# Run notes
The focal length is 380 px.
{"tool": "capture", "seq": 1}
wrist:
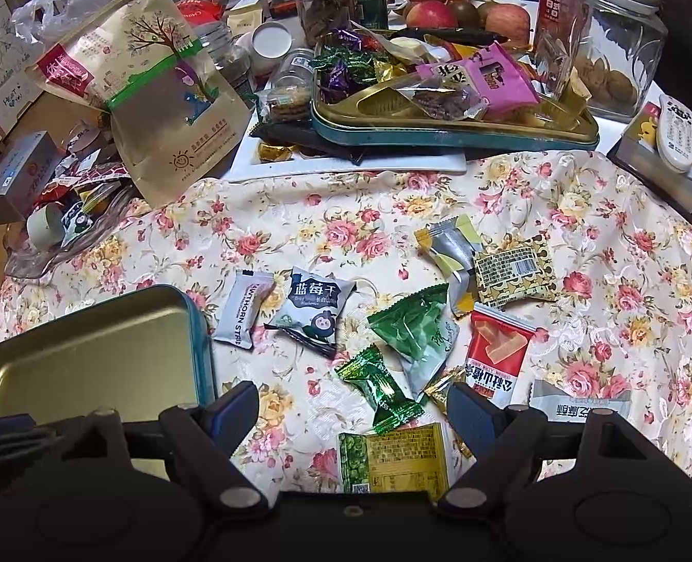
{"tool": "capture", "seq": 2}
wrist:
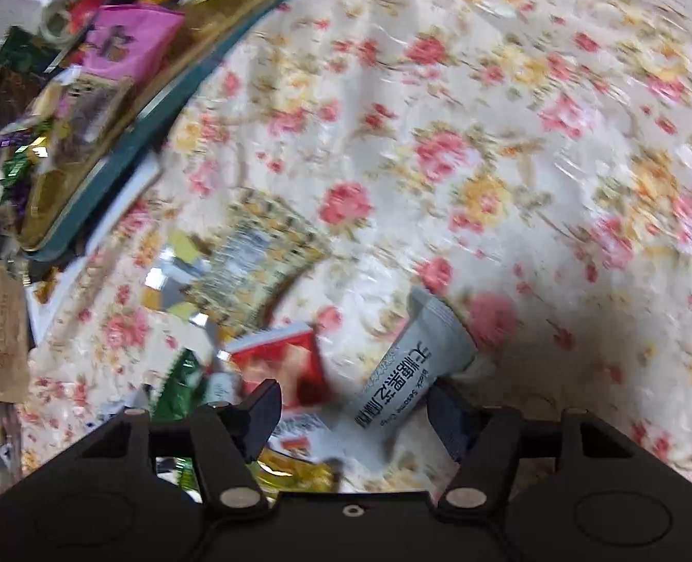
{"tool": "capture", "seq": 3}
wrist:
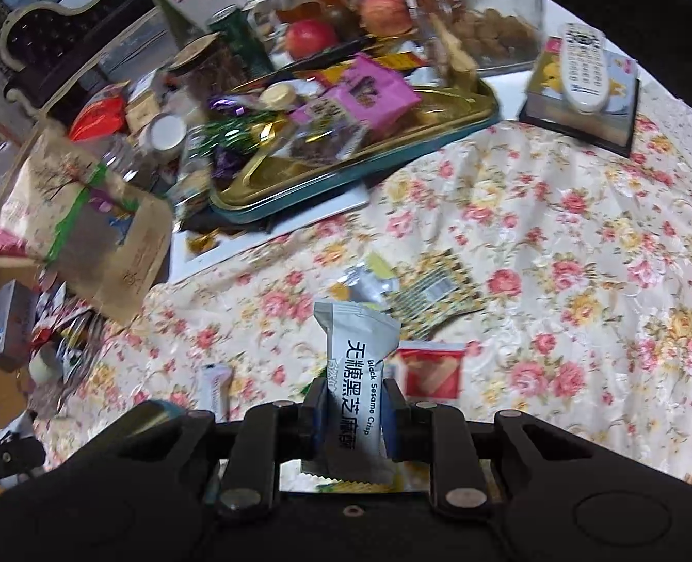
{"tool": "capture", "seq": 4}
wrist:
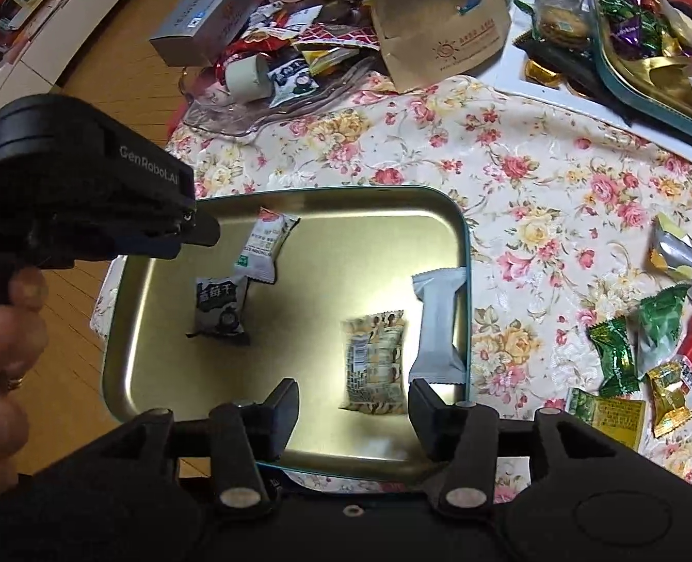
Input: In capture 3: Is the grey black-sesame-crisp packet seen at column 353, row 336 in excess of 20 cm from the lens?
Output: Nope
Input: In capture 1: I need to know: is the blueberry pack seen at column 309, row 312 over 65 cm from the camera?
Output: Nope
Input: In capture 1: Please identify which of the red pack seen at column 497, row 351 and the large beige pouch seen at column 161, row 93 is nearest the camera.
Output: red pack
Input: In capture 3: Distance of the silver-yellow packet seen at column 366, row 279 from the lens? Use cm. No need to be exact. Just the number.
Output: 30
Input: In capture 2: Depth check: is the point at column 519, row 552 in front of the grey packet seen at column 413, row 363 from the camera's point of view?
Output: Yep
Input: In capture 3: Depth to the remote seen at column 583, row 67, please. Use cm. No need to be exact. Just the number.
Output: 27
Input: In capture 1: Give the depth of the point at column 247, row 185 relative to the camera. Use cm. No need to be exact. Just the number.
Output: 33
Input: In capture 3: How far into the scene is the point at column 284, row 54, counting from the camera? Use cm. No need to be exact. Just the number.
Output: 53
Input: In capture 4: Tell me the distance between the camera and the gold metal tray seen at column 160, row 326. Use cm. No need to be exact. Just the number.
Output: 33
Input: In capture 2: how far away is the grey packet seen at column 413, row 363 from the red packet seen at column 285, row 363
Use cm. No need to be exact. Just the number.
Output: 7
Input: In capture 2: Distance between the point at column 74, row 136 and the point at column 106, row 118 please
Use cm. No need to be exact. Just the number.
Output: 3
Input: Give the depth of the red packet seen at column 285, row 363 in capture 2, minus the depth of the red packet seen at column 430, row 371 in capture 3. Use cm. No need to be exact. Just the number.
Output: -8
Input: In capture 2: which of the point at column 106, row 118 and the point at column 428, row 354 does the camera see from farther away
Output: point at column 106, row 118
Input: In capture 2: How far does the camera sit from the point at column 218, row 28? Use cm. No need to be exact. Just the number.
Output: 22
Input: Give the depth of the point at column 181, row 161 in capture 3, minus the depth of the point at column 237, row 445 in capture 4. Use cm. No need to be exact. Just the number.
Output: 35
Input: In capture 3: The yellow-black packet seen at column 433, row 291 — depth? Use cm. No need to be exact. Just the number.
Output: 27
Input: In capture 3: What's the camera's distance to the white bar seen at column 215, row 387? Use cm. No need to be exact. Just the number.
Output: 32
